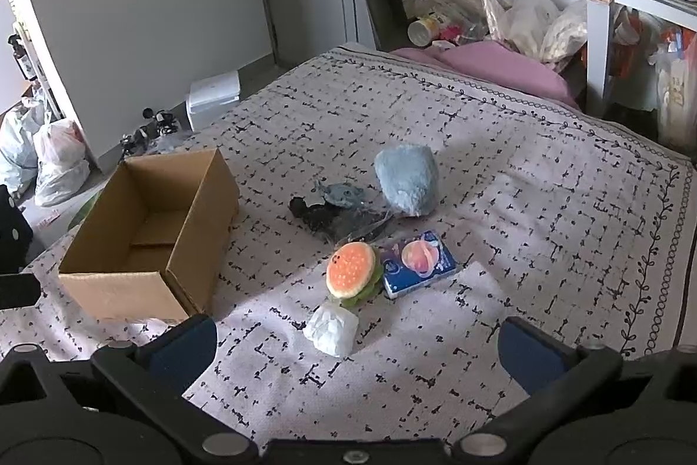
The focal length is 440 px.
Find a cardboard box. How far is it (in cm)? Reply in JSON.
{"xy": [145, 256], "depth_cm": 52.7}
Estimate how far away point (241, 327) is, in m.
0.438
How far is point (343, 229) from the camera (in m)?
0.478
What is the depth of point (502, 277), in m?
0.436
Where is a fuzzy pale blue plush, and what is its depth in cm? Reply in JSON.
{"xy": [407, 171], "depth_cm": 48.8}
